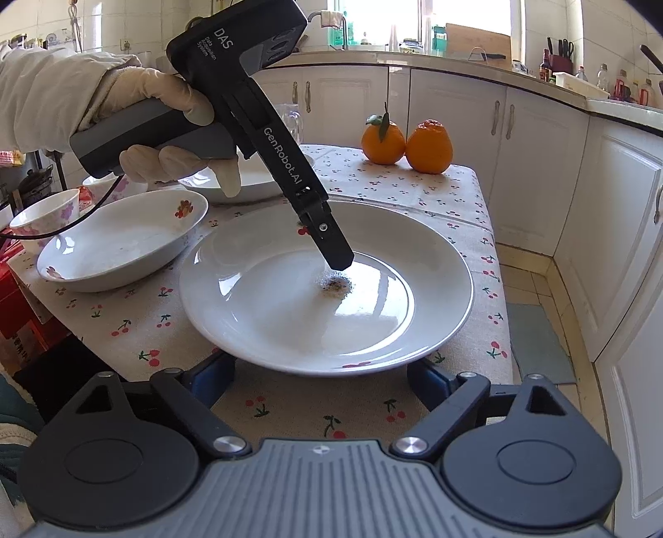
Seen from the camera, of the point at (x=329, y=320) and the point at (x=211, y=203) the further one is the point at (x=211, y=203).
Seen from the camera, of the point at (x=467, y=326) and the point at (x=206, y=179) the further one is the point at (x=206, y=179).
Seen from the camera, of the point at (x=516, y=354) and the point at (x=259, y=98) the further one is the point at (x=516, y=354).
